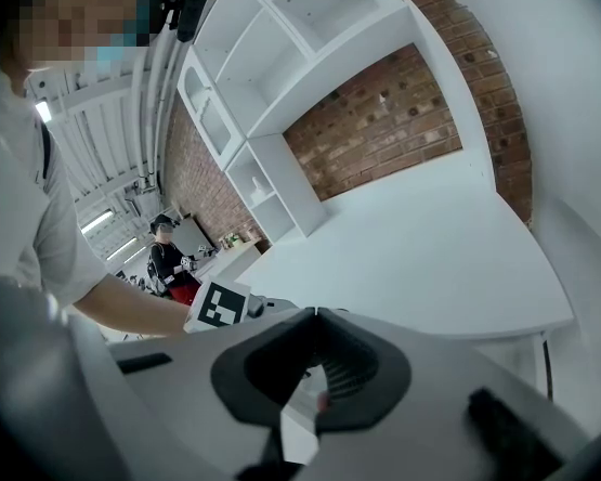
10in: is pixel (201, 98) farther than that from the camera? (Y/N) Y.
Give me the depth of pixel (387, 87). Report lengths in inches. About 17.5in.
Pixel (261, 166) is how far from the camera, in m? About 0.659m.
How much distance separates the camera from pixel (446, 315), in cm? About 17.1cm.
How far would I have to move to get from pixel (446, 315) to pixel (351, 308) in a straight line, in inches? About 6.7in.
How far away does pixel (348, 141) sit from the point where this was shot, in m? About 0.681m.
